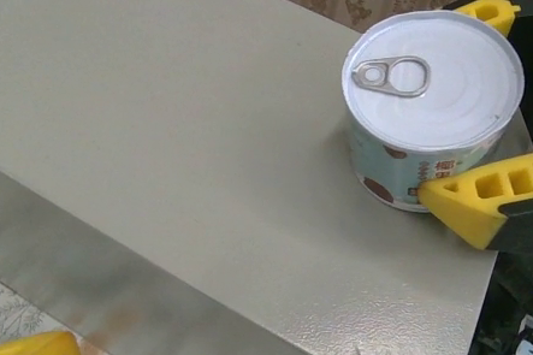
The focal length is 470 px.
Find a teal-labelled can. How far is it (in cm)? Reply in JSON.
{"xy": [434, 88], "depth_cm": 20.0}
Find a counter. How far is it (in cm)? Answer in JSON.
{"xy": [158, 130], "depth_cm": 24.8}
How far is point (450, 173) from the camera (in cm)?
20.0
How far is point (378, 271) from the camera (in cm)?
21.9
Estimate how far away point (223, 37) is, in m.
0.299
